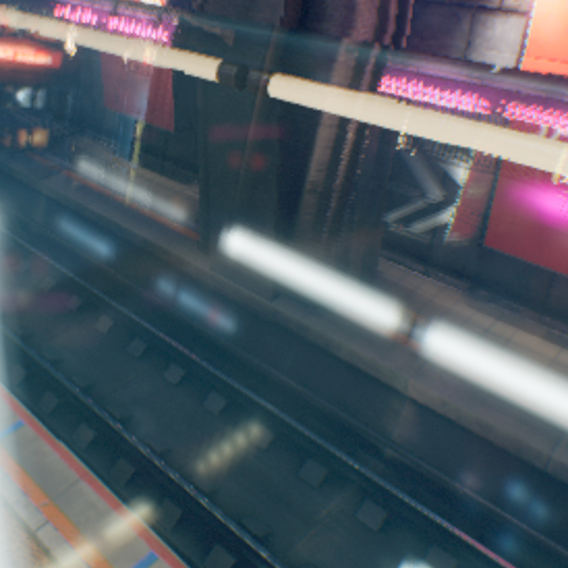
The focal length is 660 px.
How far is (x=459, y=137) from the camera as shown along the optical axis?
187 cm

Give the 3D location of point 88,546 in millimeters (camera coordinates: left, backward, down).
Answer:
(2363, -7933, 3060)

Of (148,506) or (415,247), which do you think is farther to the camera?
(415,247)

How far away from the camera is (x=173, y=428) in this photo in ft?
36.6

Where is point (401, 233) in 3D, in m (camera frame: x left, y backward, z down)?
(-2.07, -13.17, -1.04)

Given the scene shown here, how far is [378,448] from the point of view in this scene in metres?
11.4

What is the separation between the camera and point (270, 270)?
11.8 metres

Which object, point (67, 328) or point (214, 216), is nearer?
point (214, 216)

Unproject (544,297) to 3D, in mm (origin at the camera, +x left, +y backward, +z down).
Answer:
(-4086, -12055, 115)

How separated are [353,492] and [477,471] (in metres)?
1.76

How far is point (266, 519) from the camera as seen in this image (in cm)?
999

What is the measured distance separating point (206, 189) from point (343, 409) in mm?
4574

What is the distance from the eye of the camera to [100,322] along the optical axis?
42.9 ft

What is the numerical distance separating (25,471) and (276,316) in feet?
16.8

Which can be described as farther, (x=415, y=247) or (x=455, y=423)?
(x=415, y=247)

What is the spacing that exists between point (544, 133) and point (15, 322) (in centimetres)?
997

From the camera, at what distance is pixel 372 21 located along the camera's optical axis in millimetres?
9675

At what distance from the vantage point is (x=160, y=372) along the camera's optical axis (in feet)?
40.0

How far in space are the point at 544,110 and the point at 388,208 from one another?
11426mm

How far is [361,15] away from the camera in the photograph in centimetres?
940

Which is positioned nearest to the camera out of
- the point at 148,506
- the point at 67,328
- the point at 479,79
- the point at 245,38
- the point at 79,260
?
the point at 479,79

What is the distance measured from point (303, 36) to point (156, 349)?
11.2 metres

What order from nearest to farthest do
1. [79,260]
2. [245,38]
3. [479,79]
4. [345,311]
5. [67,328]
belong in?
1. [479,79]
2. [245,38]
3. [345,311]
4. [67,328]
5. [79,260]
